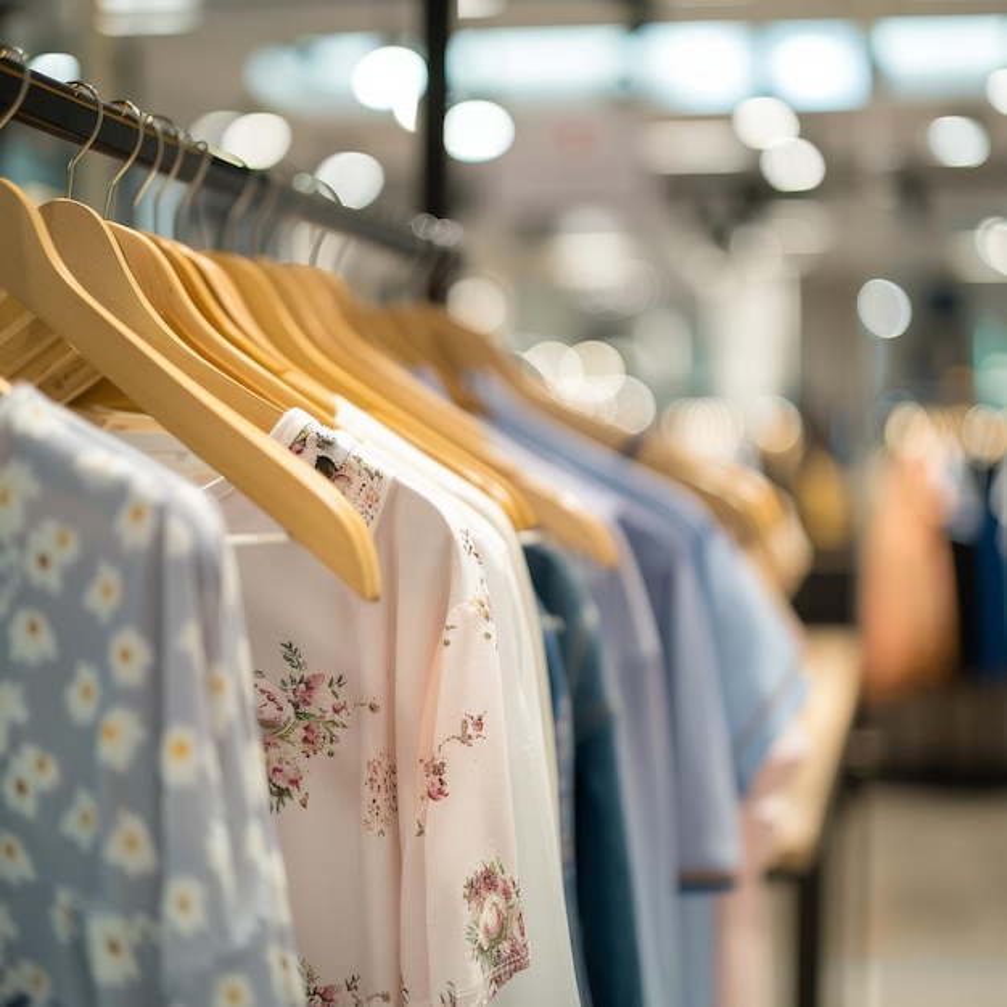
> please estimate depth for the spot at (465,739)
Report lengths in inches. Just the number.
41.5
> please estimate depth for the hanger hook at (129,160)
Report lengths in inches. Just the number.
44.9
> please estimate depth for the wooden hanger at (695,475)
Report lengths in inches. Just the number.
63.5
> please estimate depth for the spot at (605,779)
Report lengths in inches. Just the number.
48.5
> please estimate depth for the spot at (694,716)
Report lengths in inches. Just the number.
56.0
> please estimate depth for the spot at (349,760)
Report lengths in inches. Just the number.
42.8
